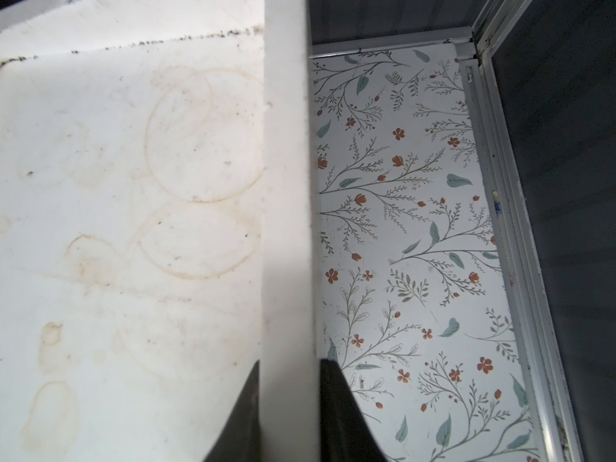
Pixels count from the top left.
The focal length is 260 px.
(1) Could you estimate how far the surface at x=169, y=374 is from the camera? In m, please.
Solution: 0.101
(2) Tell me the distance between the camera and the surface at x=554, y=411. In m, please.
Solution: 0.331
(3) Which is the more distant of the surface at x=479, y=169 and the surface at x=74, y=373?
Solution: surface at x=479, y=169
(4) What's the range from the camera to the surface at x=79, y=227? In m, please.
Solution: 0.114
(5) Please report the distance between the lens and the surface at x=471, y=292. In m, please.
Solution: 0.328
